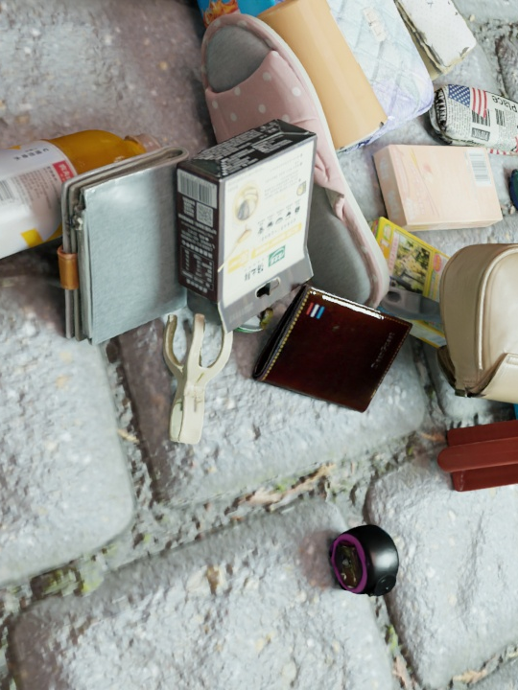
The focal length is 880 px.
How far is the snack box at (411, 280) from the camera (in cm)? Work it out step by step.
Endpoints: (380, 217), (440, 347)
True size: about 14.1 cm
Size in pixels = sqrt((440 - 380)^2 + (347 - 217)^2) = 143 px
Distance from the camera = focal length * true size / size in pixels = 880 * 14.1 / 143 = 86.8 cm
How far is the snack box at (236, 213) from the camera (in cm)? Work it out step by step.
Endpoints: (244, 131), (240, 326)
True size: about 14.7 cm
Size in pixels = sqrt((244 - 240)^2 + (326 - 131)^2) = 195 px
Distance from the camera = focal length * true size / size in pixels = 880 * 14.7 / 195 = 66.3 cm
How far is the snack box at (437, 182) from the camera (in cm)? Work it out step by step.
Endpoints: (380, 187), (495, 187)
True size: about 12.1 cm
Size in pixels = 495 - 380 = 115 px
Distance from the camera = focal length * true size / size in pixels = 880 * 12.1 / 115 = 92.6 cm
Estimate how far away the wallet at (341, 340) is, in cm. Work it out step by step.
Endpoints: (274, 329), (389, 371)
True size: about 10.5 cm
Size in pixels = sqrt((389 - 274)^2 + (371 - 329)^2) = 122 px
Distance from the camera = focal length * true size / size in pixels = 880 * 10.5 / 122 = 75.7 cm
